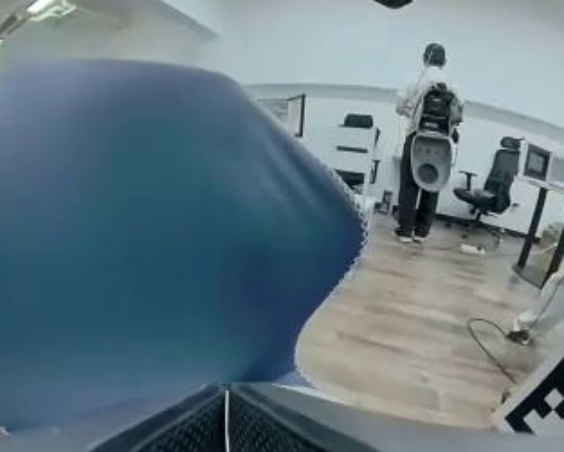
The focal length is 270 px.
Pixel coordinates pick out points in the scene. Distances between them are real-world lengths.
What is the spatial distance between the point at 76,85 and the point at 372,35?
3.53m

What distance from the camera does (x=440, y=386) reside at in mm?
844

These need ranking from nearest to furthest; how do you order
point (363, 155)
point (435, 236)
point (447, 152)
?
point (363, 155) → point (447, 152) → point (435, 236)

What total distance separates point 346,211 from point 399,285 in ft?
4.71

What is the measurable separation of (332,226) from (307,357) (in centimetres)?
79.2

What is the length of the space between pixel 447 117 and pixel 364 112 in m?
1.23

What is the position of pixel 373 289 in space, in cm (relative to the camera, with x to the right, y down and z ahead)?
(51.5, 34.0, 149.2)

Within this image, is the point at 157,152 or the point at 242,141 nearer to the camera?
the point at 157,152

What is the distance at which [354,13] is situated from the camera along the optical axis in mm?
2737

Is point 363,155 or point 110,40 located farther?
point 110,40

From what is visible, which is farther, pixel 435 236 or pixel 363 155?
pixel 435 236

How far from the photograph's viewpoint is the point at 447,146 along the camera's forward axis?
83.58 inches

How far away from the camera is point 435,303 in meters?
1.40

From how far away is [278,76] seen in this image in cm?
318.8

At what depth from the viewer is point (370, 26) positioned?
275.1cm

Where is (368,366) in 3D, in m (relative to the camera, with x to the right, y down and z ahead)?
(0.333, 0.502, 0.928)

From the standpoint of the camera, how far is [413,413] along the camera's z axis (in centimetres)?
73.4

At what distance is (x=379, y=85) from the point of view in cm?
297.7

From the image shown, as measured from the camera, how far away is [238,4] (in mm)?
2938

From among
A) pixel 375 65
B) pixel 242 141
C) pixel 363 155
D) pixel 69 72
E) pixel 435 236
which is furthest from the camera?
pixel 375 65

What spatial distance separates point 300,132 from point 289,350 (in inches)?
108.18

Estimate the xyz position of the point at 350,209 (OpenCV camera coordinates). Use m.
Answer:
(0.079, -0.019, 0.318)

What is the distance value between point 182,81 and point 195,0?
3.23 m
